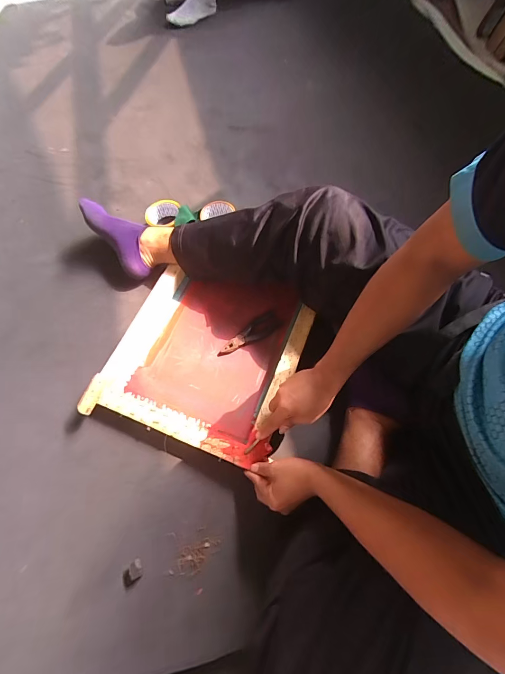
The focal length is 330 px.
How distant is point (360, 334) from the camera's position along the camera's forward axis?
0.51m

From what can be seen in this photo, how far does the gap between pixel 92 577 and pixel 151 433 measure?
0.798 ft

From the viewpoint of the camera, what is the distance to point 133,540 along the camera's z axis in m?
0.57

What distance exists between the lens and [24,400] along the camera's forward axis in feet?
2.24

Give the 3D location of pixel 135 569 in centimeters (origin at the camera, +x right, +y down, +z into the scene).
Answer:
(-19.5, 38.6, 54.8)

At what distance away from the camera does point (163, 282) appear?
74.7 cm

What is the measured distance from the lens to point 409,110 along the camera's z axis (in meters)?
1.47

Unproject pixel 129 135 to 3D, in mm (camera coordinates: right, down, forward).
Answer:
(-382, -628, 1011)

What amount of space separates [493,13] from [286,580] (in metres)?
1.80

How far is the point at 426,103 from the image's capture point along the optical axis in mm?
1448

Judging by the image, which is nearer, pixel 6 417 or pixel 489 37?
pixel 6 417

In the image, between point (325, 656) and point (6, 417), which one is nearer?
point (325, 656)

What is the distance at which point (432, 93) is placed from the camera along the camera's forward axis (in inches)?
56.51

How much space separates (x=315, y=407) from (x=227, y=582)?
31.5 cm

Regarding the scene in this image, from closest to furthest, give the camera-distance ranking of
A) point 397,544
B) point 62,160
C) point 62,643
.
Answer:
point 397,544, point 62,643, point 62,160

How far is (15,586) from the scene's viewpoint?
560 mm

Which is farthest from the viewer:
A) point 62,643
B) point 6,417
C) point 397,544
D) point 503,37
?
point 503,37

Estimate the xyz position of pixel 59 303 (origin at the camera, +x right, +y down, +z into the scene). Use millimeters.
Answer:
(-453, -79, 768)

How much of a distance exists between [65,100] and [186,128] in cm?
41.1

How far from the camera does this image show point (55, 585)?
0.55 m

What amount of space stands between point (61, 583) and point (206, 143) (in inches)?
41.55

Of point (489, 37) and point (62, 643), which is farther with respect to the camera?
point (489, 37)

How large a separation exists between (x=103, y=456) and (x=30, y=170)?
92.3cm
